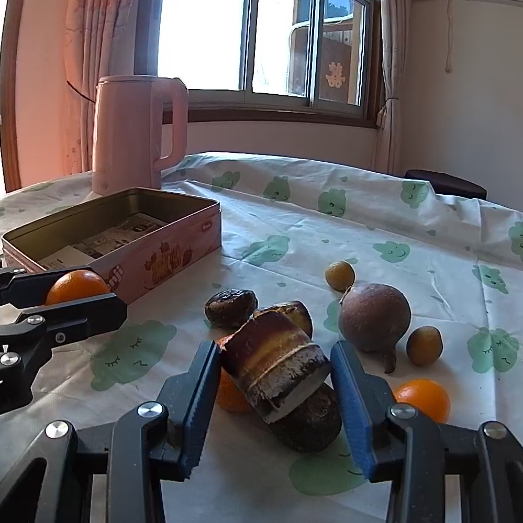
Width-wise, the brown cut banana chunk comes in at 3.0 cm.
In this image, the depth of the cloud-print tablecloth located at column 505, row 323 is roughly 23.2 cm.
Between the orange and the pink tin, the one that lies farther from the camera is the pink tin.
